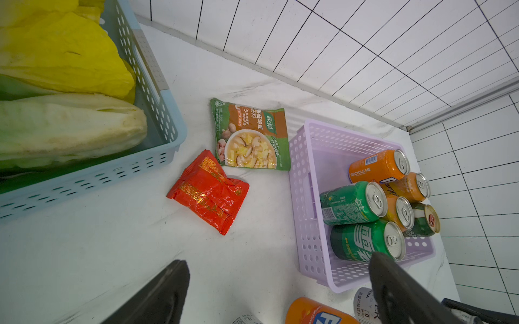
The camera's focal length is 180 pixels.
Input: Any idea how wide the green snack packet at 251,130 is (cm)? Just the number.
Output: 14.2
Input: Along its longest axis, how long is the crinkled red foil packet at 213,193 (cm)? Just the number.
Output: 9.8
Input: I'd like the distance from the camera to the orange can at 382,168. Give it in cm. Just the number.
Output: 38.0
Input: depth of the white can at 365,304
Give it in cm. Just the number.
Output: 28.4
